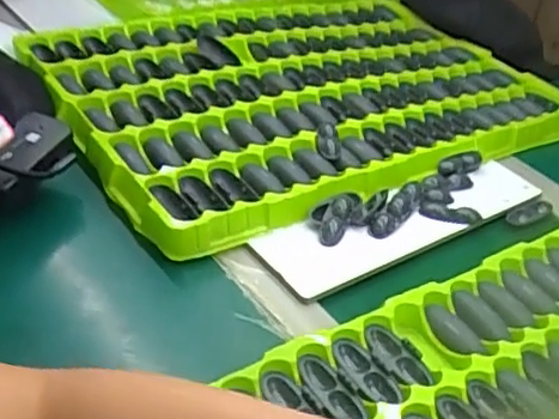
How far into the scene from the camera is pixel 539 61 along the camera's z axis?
36.52 inches

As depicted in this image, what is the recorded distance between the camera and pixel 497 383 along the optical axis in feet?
1.646

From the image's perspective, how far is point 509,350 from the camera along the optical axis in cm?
51.7

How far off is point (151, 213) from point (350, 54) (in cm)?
42.8

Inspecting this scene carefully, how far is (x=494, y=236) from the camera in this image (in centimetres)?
67.2

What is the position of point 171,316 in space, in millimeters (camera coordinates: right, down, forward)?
(-90, 90, 590)

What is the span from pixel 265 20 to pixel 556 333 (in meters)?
0.605

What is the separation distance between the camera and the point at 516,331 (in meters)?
0.538

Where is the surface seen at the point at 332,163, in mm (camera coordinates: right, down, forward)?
(51, -45, 678)

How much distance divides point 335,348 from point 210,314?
0.117 metres

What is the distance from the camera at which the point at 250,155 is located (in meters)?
0.688

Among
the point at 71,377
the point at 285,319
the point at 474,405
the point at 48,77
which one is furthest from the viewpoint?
the point at 48,77

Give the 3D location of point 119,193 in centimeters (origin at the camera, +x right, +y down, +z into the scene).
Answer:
(-14.3, -1.4, 63.2)

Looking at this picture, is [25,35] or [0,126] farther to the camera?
[25,35]

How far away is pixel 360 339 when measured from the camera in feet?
1.688

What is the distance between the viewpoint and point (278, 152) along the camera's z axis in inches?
27.59

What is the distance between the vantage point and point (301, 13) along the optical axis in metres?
1.021

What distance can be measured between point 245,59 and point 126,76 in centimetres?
17.7

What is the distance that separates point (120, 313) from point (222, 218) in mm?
122

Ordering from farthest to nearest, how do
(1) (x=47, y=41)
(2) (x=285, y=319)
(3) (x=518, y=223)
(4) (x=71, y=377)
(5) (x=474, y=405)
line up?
1. (1) (x=47, y=41)
2. (3) (x=518, y=223)
3. (2) (x=285, y=319)
4. (5) (x=474, y=405)
5. (4) (x=71, y=377)

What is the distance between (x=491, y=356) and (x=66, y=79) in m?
0.528

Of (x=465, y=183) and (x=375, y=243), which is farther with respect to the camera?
(x=465, y=183)

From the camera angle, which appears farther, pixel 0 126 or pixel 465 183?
pixel 465 183
